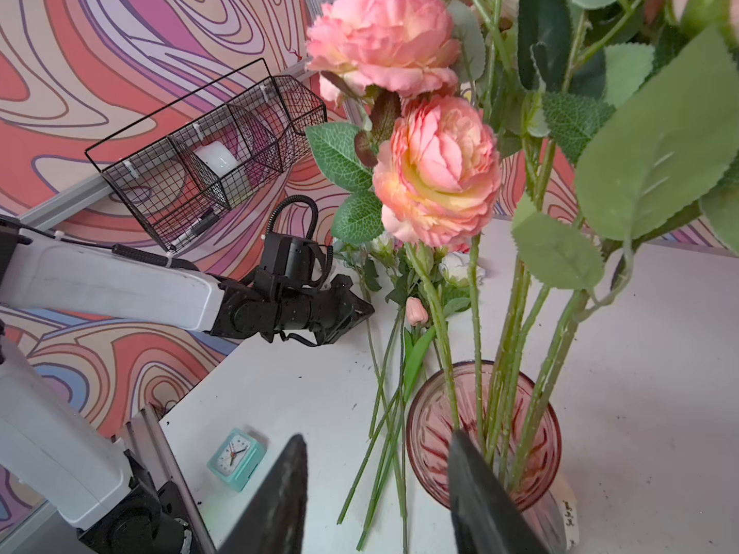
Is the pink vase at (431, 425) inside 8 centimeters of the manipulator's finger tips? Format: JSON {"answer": false}
